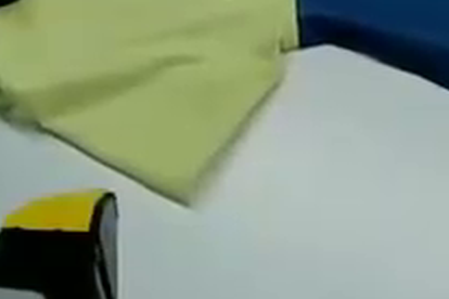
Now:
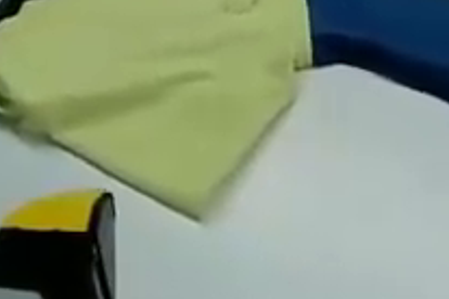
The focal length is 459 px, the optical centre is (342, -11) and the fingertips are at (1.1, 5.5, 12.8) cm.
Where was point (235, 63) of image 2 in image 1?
[222, 46]
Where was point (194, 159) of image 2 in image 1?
[180, 143]
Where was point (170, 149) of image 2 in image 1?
[157, 133]
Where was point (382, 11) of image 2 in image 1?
out of view
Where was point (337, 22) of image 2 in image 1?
[323, 3]
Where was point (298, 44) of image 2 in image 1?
[284, 25]
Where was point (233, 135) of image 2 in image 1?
[219, 118]
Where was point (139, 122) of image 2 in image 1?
[126, 107]
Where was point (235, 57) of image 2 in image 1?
[222, 40]
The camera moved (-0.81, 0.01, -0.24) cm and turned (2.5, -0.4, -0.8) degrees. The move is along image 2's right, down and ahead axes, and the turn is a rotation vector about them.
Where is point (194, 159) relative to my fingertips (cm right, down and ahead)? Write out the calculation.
Same point in image 1: (180, 143)
Lens distortion: significant, but it mostly cancels in the depth
With the camera's turn undone = (180, 143) rotated by (-2.5, 0.4, 0.8) degrees = (179, 163)
Parallax in x = 179 - 194 = -15 px
Pixels from centre = 179 - 342 = -163 px
Depth = (focal length × move right - pixels from centre × move ahead) / parallax = (459 × (-0.81) - (-163) × (-0.24)) / (-15) = (-371.79 - 39.12) / (-15) = -410.91 / (-15) = 27.4 cm
Right of the camera ≈ -9.7 cm
Down from the camera ≈ 11.1 cm
From the fingertips = (right, down, depth) - fingertips = (-9.7, 11.1, 27.4) - (1.1, 5.5, 12.8) = (-10.8, 5.6, 14.6) cm
Between the fingers? no
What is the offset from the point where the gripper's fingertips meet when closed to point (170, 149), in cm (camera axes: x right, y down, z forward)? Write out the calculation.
Same point in image 1: (157, 133)
Lens distortion: too large to triangulate
Depth ≈ 27.2 cm
Right of the camera ≈ -11.3 cm
Down from the camera ≈ 10.4 cm
From the fingertips = (right, down, depth) - fingertips = (-11.3, 10.4, 27.2) - (1.1, 5.5, 12.8) = (-12.4, 4.9, 14.4) cm
Between the fingers? no
